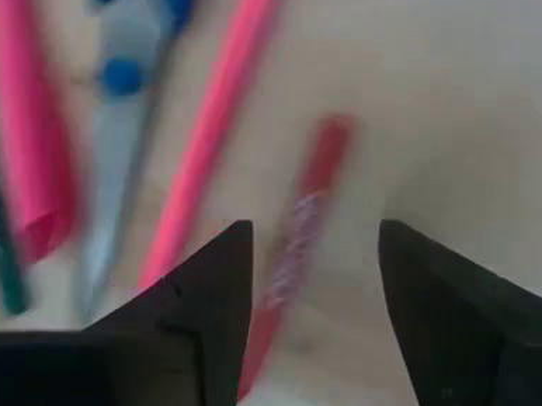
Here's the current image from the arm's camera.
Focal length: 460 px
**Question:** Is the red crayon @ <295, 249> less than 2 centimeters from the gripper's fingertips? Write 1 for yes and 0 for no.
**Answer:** 1

